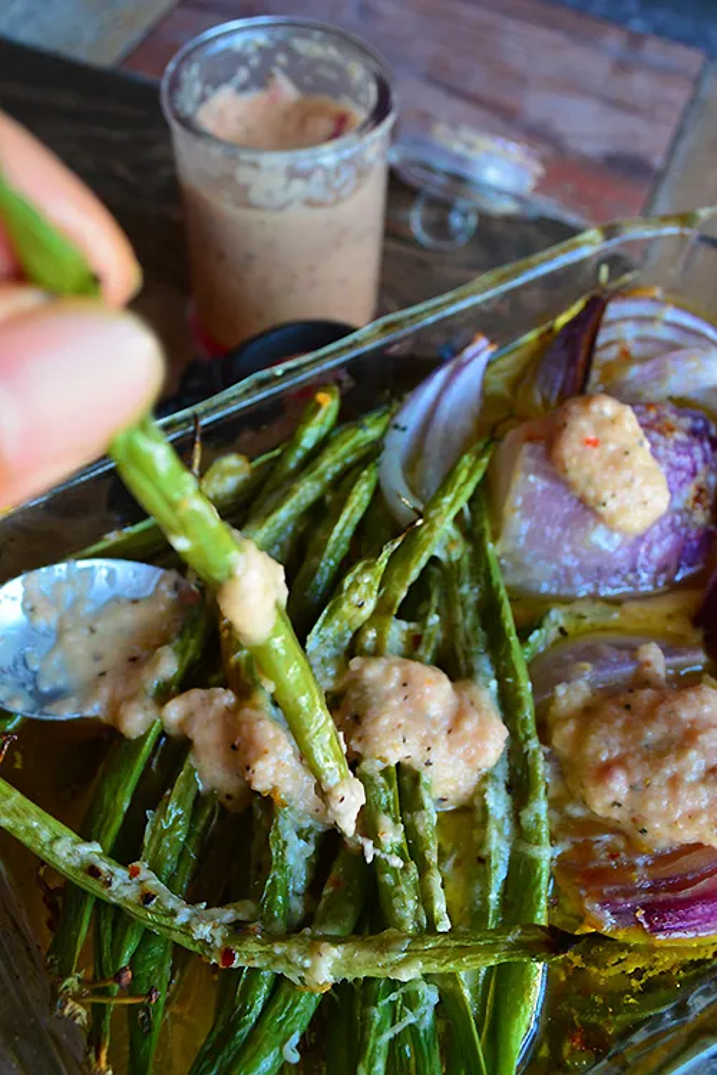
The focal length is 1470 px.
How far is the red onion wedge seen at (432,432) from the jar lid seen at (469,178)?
Approximately 0.14m.
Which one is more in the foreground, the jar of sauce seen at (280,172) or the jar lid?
The jar of sauce.
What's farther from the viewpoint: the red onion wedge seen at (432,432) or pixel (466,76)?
Pixel (466,76).
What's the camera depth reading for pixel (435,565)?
Approximately 0.30m.
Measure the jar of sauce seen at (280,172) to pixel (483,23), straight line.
Approximately 0.20m.
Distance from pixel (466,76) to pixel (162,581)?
Approximately 0.27m.
